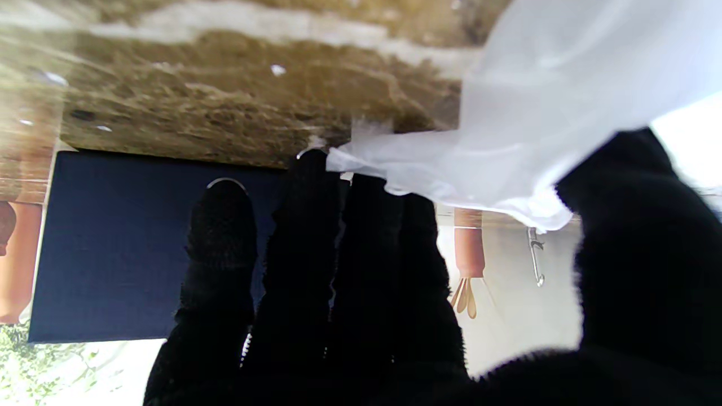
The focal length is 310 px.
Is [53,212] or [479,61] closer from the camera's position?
[479,61]

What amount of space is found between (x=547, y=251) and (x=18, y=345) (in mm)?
942

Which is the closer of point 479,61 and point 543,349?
point 479,61

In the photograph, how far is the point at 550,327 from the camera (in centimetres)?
66.7

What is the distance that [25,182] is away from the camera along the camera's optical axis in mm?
226

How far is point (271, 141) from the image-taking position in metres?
0.11

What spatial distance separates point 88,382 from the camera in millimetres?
417

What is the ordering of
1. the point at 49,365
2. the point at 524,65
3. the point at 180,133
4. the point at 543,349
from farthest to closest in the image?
the point at 543,349
the point at 49,365
the point at 180,133
the point at 524,65

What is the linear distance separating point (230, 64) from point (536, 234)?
2.601 ft

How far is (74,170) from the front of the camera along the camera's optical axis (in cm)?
12.4

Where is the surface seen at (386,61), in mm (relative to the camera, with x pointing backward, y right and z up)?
(-63, 7, 29)

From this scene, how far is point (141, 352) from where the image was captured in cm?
44.3

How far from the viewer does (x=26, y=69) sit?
0.07 meters

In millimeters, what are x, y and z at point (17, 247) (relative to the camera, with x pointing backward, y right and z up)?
(-397, -438, -61)

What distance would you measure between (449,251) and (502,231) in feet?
0.49

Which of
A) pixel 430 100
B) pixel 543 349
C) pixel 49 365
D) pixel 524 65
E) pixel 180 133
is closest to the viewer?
pixel 524 65

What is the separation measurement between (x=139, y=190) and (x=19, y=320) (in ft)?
1.50

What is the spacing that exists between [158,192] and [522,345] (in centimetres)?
73.7

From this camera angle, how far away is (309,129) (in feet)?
0.33

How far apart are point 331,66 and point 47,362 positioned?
574 millimetres

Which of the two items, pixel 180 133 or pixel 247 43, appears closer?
pixel 247 43

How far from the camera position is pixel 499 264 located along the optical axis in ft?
2.17

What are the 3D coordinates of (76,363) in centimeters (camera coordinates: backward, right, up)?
(-41.2, -37.3, -22.1)
